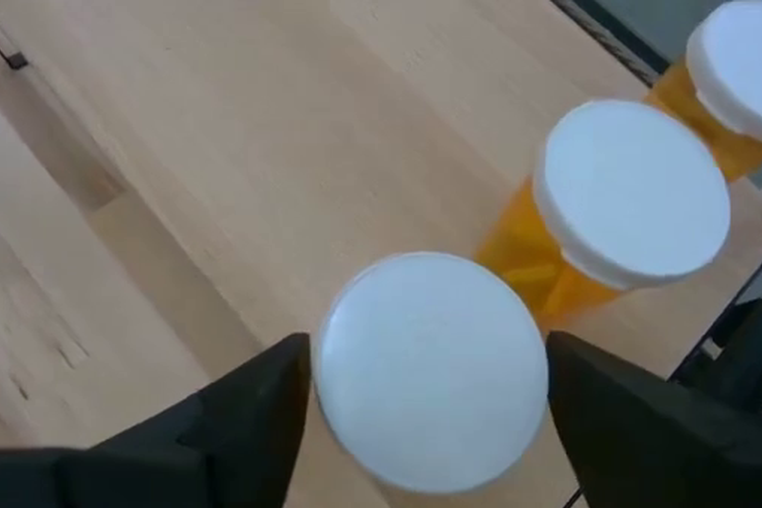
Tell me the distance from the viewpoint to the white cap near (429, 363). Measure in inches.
3.6 inches.

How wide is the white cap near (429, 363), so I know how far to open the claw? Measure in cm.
4.5 centimetres.

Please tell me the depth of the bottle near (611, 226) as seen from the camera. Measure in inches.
4.1 inches.

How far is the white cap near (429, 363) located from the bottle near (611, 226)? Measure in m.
0.050 metres.

